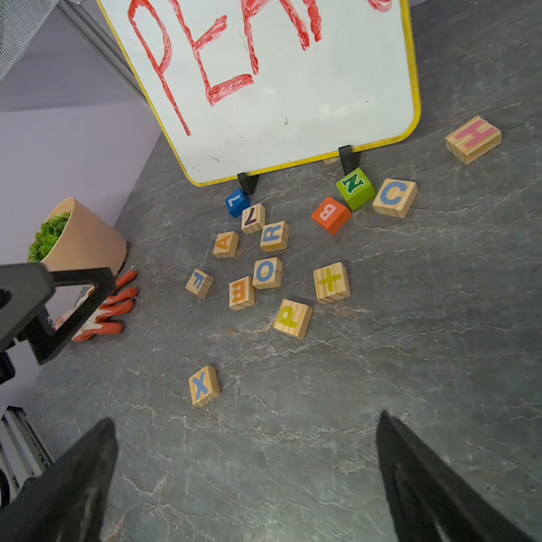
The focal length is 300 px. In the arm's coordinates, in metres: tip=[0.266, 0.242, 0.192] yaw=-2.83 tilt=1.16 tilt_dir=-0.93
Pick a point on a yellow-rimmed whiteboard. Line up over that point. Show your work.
Yellow-rimmed whiteboard: pixel (272, 81)
Spot straight below the gripper: (394, 465)
Error right in the image ≈ -0.019 m
Error up in the image ≈ 0.337 m
Image right, in the arm's axes = (cos(yaw), sin(yaw)) = (cos(-2.83), sin(-2.83)) = (-0.952, -0.307)
Image up, in the arm's axes = (-sin(yaw), cos(yaw)) = (0.307, -0.952)
Move = error right * image right + error up * image up = -0.019 * (-0.952, -0.307) + 0.337 * (0.307, -0.952) = (0.122, -0.315) m
New position = tip + move = (0.266, 0.242) + (0.122, -0.315) = (0.388, -0.073) m
Length of the move = sqrt(0.122^2 + (-0.315)^2) = 0.338 m
Lined up to begin with (within 0.02 m)? 0.338 >= 0.02, so no
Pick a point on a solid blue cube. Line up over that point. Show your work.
Solid blue cube: pixel (235, 202)
Spot straight below the gripper: (394, 465)
Error right in the image ≈ -0.129 m
Error up in the image ≈ 0.293 m
Image right, in the arm's axes = (cos(yaw), sin(yaw)) = (cos(-2.83), sin(-2.83)) = (-0.952, -0.307)
Image up, in the arm's axes = (-sin(yaw), cos(yaw)) = (0.307, -0.952)
Move = error right * image right + error up * image up = -0.129 * (-0.952, -0.307) + 0.293 * (0.307, -0.952) = (0.213, -0.239) m
New position = tip + move = (0.266, 0.242) + (0.213, -0.239) = (0.479, 0.003) m
Length of the move = sqrt(0.213^2 + (-0.239)^2) = 0.320 m
Lined up to begin with (within 0.02 m)? 0.320 >= 0.02, so no
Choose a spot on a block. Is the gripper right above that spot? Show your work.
Block: pixel (476, 136)
Spot straight below the gripper: (394, 465)
Error right in the image ≈ 0.130 m
Error up in the image ≈ 0.224 m
Image right, in the arm's axes = (cos(yaw), sin(yaw)) = (cos(-2.83), sin(-2.83)) = (-0.952, -0.307)
Image up, in the arm's axes = (-sin(yaw), cos(yaw)) = (0.307, -0.952)
Move = error right * image right + error up * image up = 0.130 * (-0.952, -0.307) + 0.224 * (0.307, -0.952) = (-0.055, -0.253) m
New position = tip + move = (0.266, 0.242) + (-0.055, -0.253) = (0.211, -0.011) m
Length of the move = sqrt((-0.055)^2 + (-0.253)^2) = 0.259 m
Lined up (within 0.02 m)? 0.259 >= 0.02, so no
